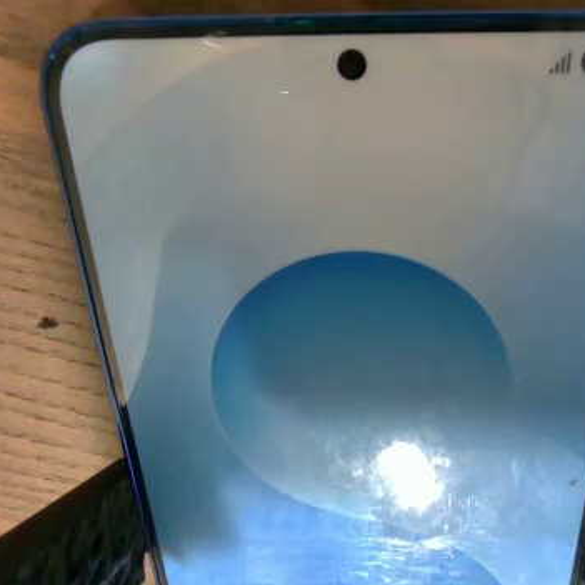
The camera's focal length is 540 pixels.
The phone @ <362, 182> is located 5.6 cm from the end effector's fingertips.
